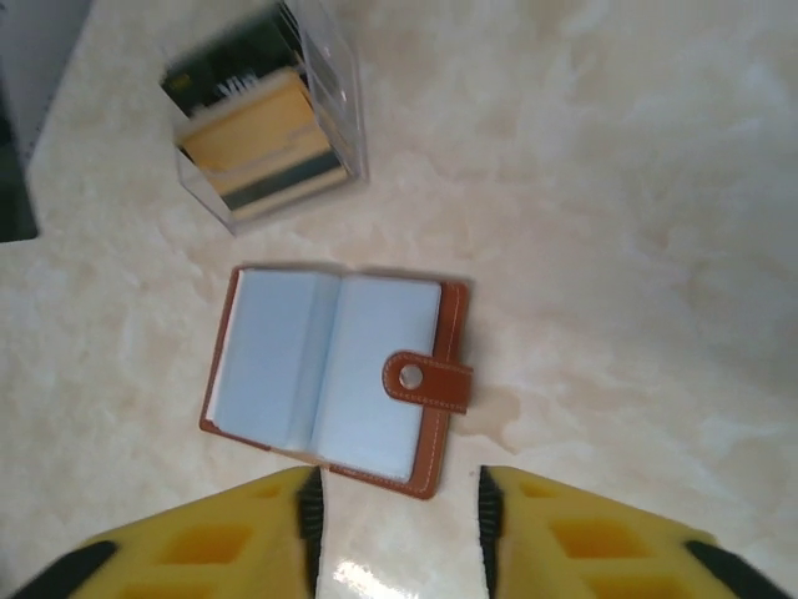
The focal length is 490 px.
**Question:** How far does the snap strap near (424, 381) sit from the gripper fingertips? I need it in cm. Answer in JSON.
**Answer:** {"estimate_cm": 11}

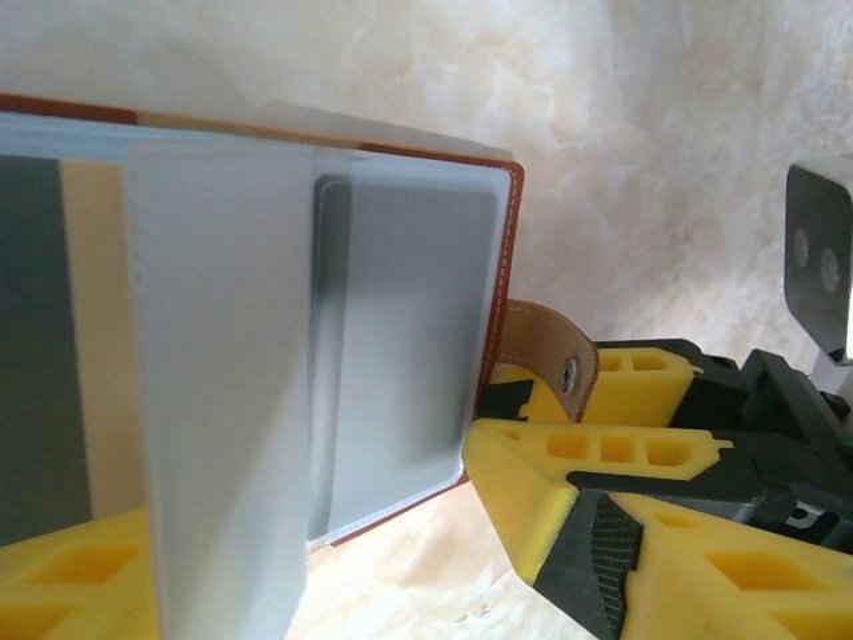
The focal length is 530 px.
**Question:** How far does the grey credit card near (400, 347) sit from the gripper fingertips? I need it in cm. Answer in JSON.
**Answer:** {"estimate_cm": 5}

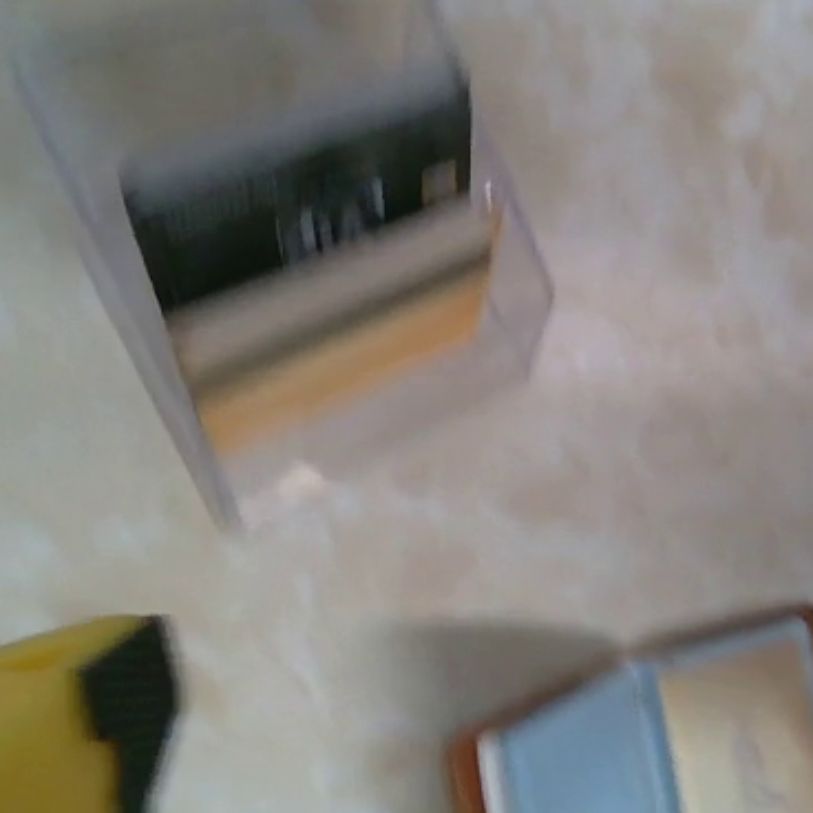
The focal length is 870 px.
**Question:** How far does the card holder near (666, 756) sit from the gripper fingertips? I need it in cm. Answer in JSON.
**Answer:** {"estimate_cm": 20}

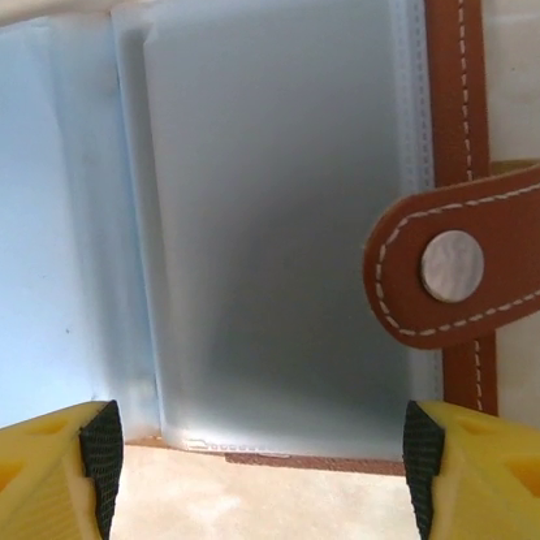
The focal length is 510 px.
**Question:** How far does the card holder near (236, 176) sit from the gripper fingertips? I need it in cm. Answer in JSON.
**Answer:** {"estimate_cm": 5}

